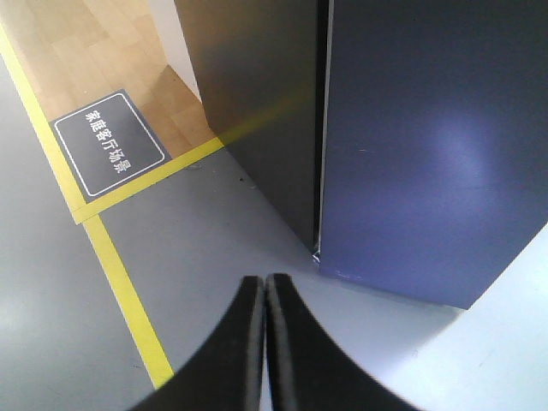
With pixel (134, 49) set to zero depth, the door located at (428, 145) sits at -969mm.
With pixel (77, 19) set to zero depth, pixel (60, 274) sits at -546mm.
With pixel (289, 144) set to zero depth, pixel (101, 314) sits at 258mm.
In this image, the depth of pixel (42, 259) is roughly 1159mm.
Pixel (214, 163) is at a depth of 1270mm.
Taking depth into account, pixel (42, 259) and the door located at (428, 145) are 1046mm apart.
